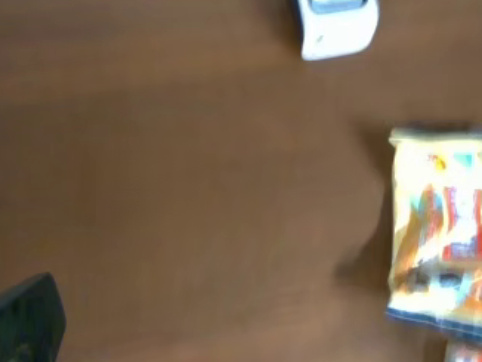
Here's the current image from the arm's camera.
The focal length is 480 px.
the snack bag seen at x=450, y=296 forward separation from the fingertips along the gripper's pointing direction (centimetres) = 27
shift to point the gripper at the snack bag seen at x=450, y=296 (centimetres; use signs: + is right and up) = (14, -28)
